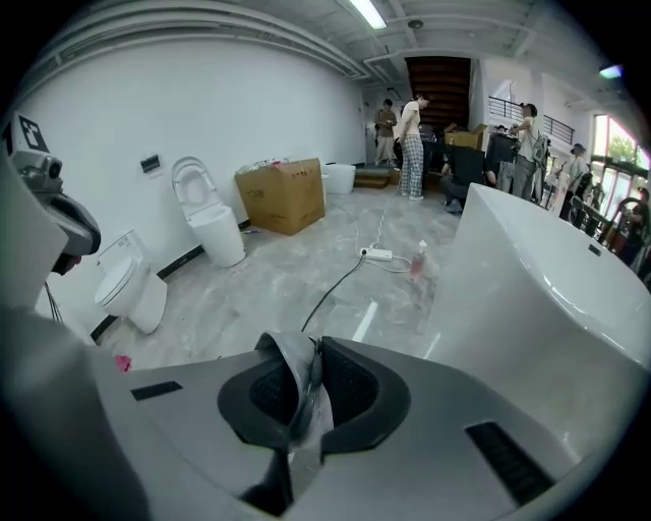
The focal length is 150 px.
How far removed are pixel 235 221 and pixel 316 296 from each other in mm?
875

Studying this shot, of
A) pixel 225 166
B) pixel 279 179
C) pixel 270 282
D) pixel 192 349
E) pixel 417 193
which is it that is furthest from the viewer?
pixel 417 193

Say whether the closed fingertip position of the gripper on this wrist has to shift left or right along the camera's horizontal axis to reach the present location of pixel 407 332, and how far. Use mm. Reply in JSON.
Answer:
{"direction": "right", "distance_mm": 396}

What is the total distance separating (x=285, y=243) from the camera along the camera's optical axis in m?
1.381

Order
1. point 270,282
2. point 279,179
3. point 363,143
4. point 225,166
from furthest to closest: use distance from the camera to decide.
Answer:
point 363,143 → point 225,166 → point 279,179 → point 270,282

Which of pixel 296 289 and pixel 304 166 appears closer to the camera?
pixel 296 289

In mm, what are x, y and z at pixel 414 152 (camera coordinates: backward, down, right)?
(-1620, -1483, 1231)

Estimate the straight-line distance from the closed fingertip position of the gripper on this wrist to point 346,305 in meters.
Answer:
0.714

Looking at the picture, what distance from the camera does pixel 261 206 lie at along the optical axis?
1.506 metres

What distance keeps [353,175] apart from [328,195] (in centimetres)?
55.8

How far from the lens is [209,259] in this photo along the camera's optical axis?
135.8 centimetres

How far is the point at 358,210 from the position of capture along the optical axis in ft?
6.046

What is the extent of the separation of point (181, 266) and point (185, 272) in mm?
204

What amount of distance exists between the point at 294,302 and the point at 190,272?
119.2cm

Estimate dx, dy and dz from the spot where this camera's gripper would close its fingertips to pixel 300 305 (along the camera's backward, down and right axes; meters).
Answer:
(-0.715, 0.181, -0.112)

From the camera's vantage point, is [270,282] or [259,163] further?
[259,163]

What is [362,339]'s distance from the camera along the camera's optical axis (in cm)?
63.1

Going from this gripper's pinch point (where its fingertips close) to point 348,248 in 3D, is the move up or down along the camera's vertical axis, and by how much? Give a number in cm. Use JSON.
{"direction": "up", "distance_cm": 16.4}

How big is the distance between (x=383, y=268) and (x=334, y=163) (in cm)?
241.5

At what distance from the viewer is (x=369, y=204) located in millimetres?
1986

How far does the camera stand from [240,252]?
1.226 meters

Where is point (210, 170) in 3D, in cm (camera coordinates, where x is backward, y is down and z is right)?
(-126.7, -97.5, -118.2)

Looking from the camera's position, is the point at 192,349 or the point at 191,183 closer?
the point at 192,349

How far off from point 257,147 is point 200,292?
1.761 meters

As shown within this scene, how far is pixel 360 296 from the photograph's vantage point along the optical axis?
0.824 metres

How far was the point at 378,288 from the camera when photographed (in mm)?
849

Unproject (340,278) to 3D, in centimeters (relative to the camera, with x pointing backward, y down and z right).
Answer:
(-95.4, 9.6, 11.1)
